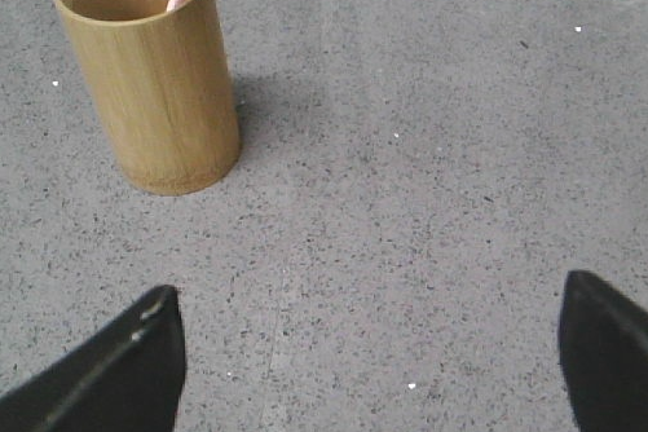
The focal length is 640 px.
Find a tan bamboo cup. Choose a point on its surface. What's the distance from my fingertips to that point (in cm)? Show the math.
Where the fingertips would meet: pixel (383, 326), depth: about 11.7 cm
Tan bamboo cup: pixel (154, 64), depth: about 32.5 cm
Ahead = object depth - fingertip depth = 32.5 - 11.7 = 20.8 cm
Right of the fingertips: about -11.1 cm
Down from the fingertips: about -7.7 cm
Total distance = sqrt(ahead^2 + right^2 + down^2) = sqrt(20.8^2 + (-11.1)^2 + (-7.7)^2) = 24.8 cm
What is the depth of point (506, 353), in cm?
33.1
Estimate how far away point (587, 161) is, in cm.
43.1
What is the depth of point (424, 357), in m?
0.33
